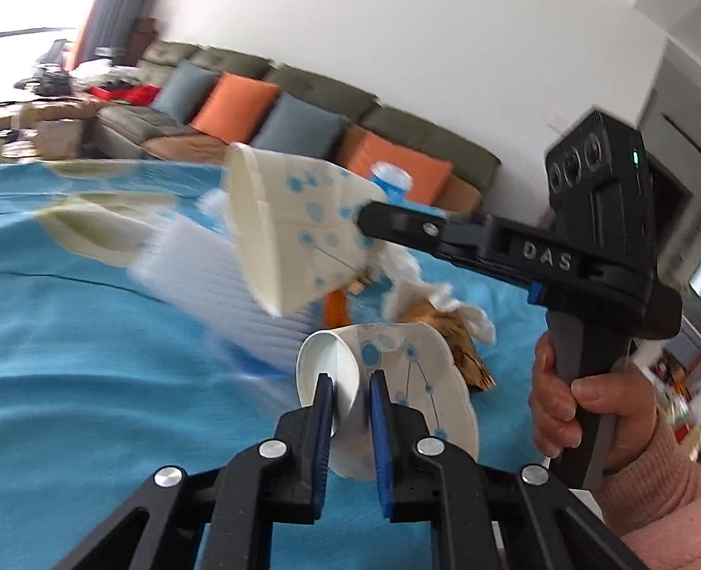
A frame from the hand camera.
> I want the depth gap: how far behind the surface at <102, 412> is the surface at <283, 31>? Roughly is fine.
About 162 cm.
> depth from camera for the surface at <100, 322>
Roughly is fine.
About 16 cm.
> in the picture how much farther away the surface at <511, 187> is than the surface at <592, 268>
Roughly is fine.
About 145 cm.
